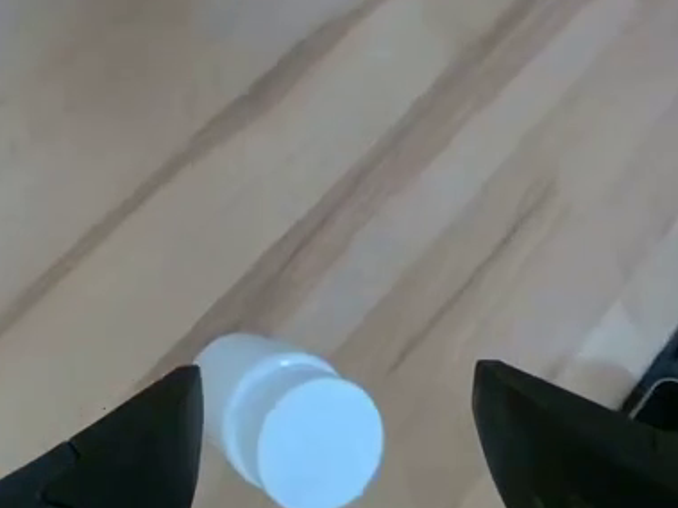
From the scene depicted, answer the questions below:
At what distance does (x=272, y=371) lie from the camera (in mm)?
153

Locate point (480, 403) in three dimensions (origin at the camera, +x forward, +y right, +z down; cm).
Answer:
(10.7, 2.5, 2.7)

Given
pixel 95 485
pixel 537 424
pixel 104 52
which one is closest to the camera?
pixel 95 485

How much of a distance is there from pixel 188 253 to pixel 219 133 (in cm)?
4.3

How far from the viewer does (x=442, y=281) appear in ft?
0.799

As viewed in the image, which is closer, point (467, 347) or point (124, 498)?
point (124, 498)

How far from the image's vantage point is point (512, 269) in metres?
0.261

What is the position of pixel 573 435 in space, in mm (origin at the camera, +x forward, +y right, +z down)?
(78, 30, 24)

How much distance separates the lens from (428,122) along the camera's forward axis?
240mm

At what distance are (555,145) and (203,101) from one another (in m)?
0.161

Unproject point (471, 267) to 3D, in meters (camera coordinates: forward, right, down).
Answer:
(0.250, 0.055, 0.006)

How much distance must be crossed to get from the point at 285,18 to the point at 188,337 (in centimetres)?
11.9

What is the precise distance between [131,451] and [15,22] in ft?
0.518

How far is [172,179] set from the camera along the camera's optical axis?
0.192m

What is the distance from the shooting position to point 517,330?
0.262 m

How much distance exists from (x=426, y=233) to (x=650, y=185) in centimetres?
13.5

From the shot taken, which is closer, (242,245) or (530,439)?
(530,439)

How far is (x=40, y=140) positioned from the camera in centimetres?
17.3

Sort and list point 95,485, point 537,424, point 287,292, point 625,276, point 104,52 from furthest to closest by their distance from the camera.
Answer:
1. point 625,276
2. point 287,292
3. point 104,52
4. point 537,424
5. point 95,485

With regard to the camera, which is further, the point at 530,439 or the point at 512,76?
the point at 512,76

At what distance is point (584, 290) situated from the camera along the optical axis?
0.281 m

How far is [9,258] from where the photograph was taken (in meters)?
0.168

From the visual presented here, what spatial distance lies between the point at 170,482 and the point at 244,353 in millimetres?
94
